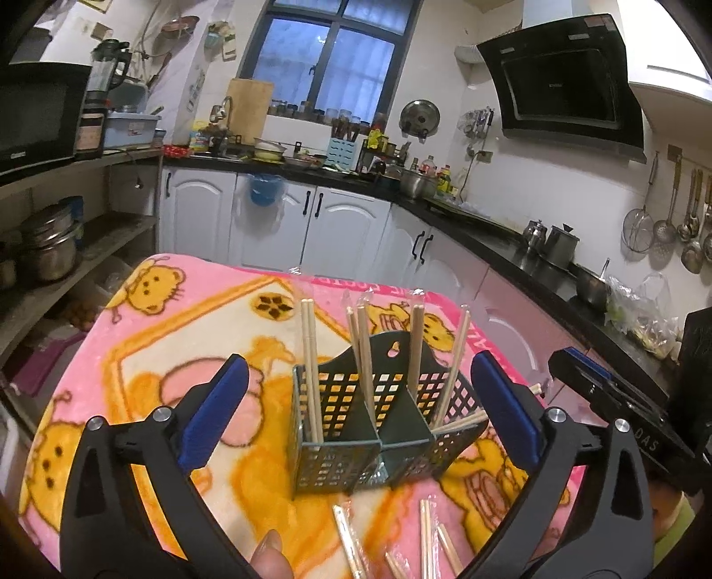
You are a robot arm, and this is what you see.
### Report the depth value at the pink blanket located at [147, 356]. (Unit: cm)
From the viewpoint of this photo, the pink blanket located at [147, 356] is 29.2 cm away.

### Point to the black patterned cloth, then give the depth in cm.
I can't see the black patterned cloth here.

